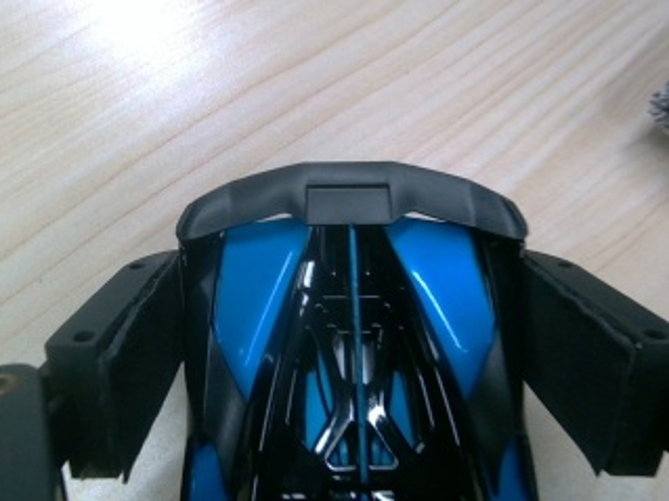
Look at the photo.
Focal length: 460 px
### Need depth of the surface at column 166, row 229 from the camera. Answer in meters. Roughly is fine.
The distance from the camera to the surface at column 166, row 229 is 0.12m.

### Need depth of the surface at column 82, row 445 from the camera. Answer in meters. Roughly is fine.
The distance from the camera to the surface at column 82, row 445 is 0.06m.

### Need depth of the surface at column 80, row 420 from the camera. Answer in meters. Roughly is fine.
The distance from the camera to the surface at column 80, row 420 is 0.06m.

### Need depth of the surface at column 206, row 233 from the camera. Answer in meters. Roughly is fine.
The distance from the camera to the surface at column 206, row 233 is 0.08m.

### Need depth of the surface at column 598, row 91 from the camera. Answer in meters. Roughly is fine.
The distance from the camera to the surface at column 598, row 91 is 0.15m.

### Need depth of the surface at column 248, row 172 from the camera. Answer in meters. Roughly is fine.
The distance from the camera to the surface at column 248, row 172 is 0.13m.

